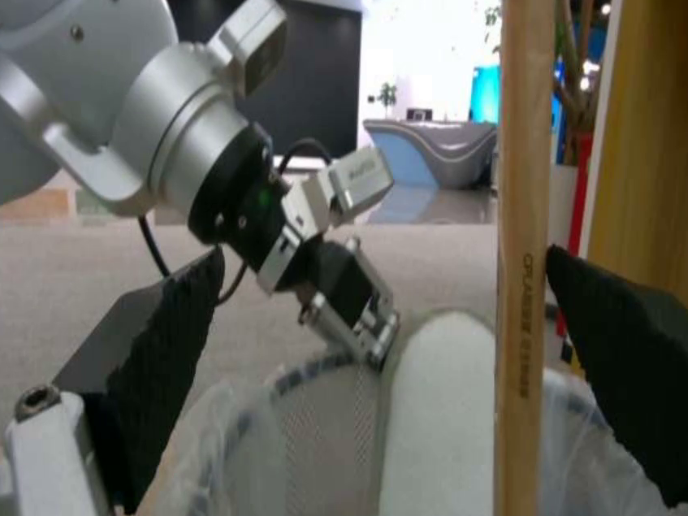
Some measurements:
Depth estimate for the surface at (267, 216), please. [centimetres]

22.7 centimetres.

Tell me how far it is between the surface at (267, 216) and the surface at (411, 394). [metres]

0.110 metres.

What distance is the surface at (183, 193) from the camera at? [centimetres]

22.2 centimetres.

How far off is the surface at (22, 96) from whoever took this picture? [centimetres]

21.1 centimetres.

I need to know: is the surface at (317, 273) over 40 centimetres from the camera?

No.

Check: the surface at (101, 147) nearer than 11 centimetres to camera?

No.

